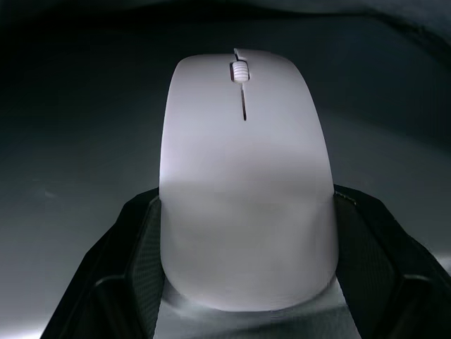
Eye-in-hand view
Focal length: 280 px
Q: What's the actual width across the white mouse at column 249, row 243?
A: 5.3 cm
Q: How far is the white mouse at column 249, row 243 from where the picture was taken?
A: 7.9 cm
